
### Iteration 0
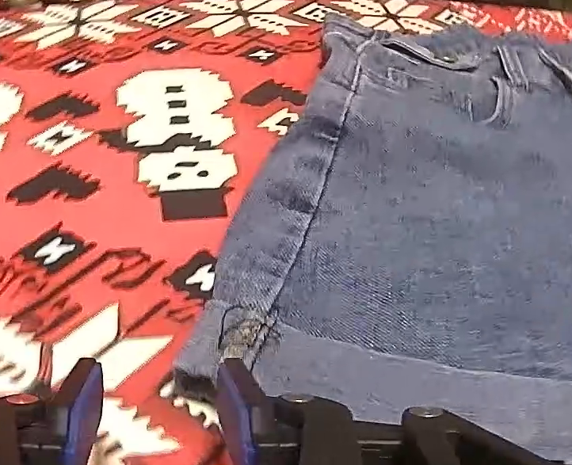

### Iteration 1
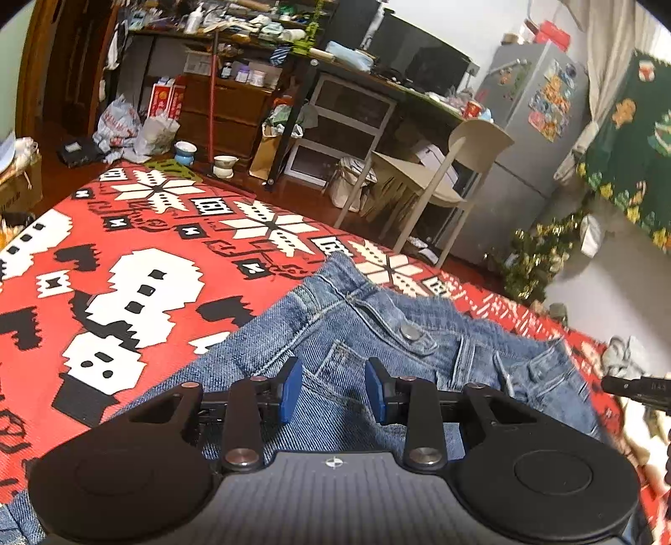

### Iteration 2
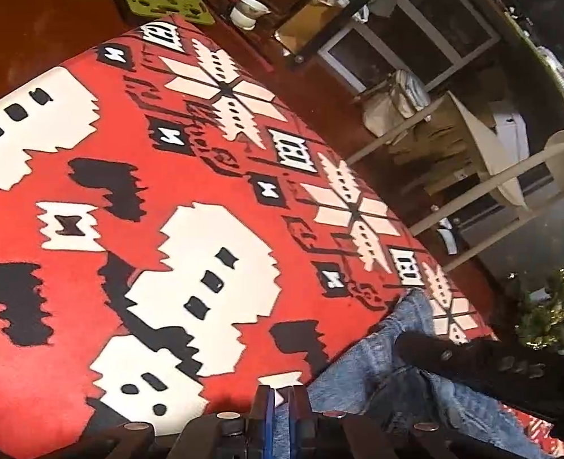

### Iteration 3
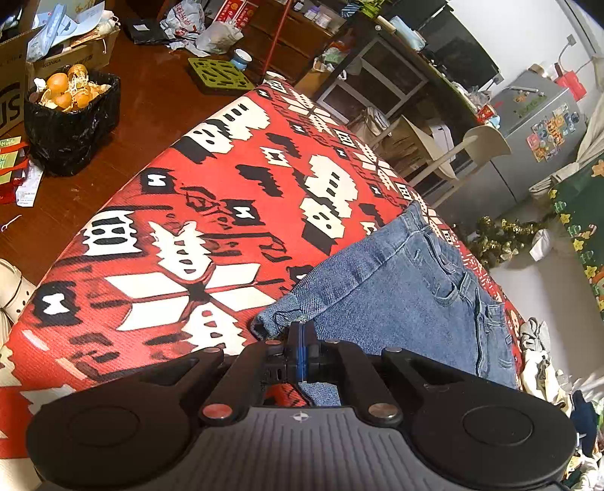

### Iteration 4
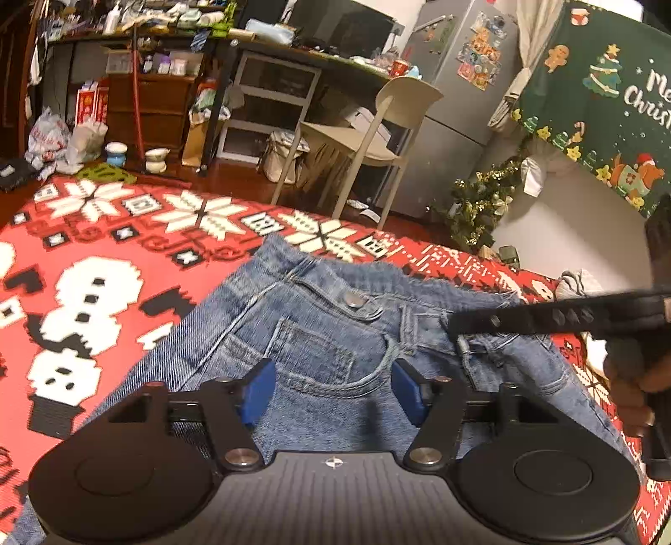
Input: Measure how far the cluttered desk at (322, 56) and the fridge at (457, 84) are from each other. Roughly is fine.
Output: about 28 inches
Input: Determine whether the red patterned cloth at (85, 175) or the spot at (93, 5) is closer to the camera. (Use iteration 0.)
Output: the red patterned cloth at (85, 175)
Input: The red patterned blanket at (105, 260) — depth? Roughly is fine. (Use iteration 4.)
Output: about 8 inches
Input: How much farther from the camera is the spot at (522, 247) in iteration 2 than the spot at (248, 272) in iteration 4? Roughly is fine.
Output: 55 inches
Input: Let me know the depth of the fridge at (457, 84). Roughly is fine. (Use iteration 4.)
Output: about 49 inches
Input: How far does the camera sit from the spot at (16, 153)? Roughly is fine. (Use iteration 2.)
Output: about 6 inches
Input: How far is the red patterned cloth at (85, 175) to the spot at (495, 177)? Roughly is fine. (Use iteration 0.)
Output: about 8 inches
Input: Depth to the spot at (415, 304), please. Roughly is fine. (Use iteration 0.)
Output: about 9 inches
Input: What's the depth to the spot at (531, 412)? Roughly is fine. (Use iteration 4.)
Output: about 3 inches
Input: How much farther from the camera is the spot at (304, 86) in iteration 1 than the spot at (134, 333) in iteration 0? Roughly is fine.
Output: 39 inches
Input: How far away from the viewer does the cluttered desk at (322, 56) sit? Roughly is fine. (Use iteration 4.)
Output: about 44 inches
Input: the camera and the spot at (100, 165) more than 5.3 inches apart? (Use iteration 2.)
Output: yes
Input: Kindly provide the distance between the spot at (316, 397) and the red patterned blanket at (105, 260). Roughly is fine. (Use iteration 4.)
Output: about 8 inches
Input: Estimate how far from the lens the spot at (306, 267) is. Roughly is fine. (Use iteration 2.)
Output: about 10 inches
